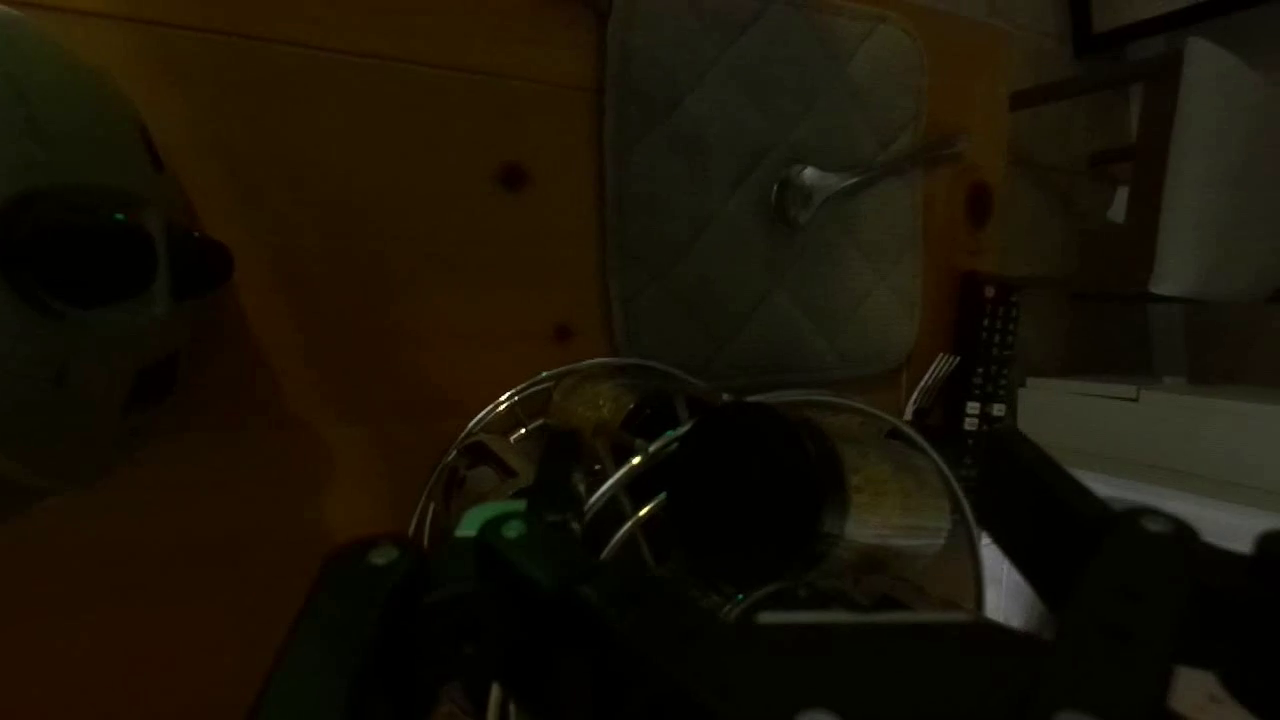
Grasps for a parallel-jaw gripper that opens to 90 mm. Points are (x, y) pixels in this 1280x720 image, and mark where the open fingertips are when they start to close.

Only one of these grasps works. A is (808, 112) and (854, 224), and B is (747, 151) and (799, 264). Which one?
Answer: B

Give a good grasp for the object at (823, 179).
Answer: [[765, 139], [807, 255]]

